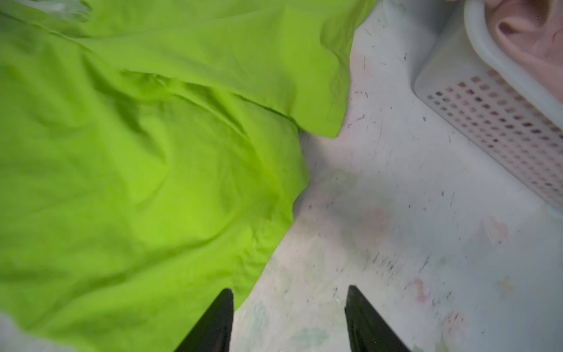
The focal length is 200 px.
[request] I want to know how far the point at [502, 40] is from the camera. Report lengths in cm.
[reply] 13.6 cm
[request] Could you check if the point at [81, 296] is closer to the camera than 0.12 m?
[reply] No
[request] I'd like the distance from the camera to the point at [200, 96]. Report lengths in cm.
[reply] 19.7 cm
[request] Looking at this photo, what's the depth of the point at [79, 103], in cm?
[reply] 18.8 cm
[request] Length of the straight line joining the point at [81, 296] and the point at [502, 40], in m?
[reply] 0.385 m
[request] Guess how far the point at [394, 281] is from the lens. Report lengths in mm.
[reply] 229 mm
